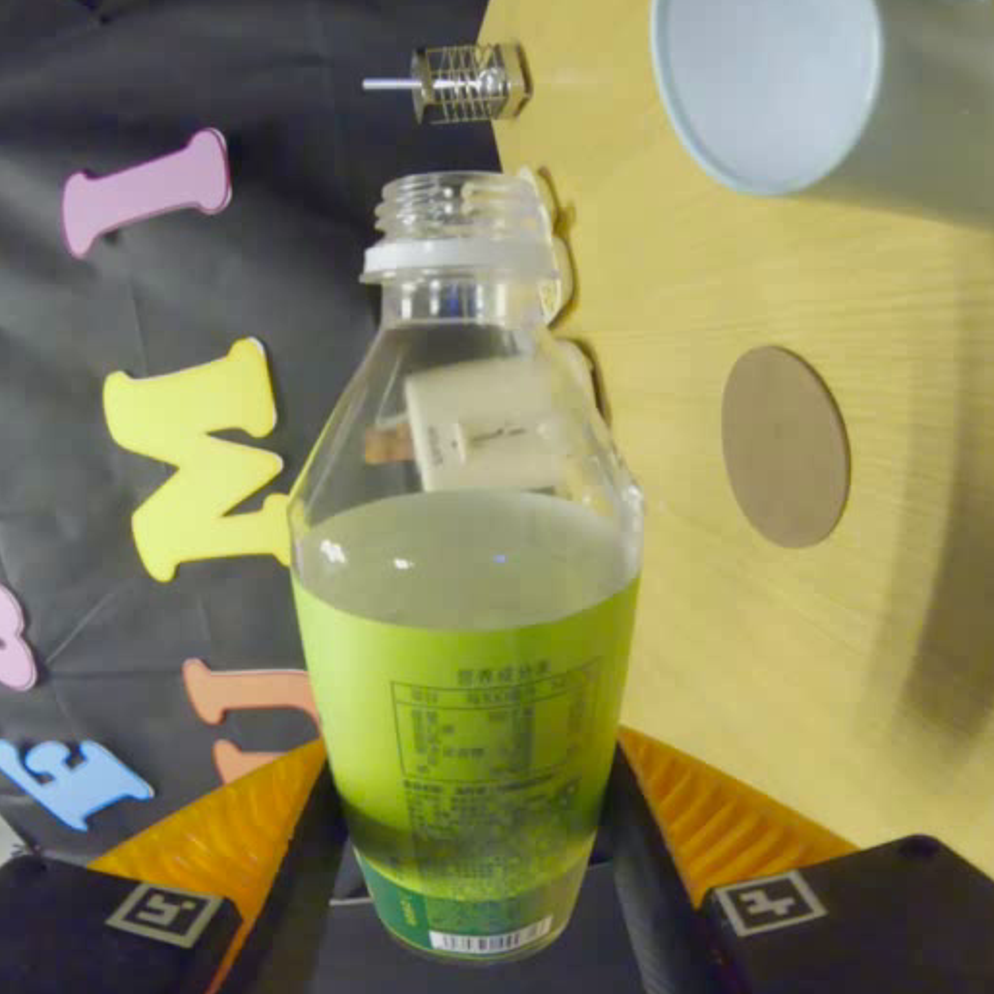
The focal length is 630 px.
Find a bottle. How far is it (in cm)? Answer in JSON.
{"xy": [463, 505], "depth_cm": 9.2}
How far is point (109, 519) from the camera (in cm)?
71.9
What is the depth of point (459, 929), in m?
0.11
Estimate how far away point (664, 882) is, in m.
0.08
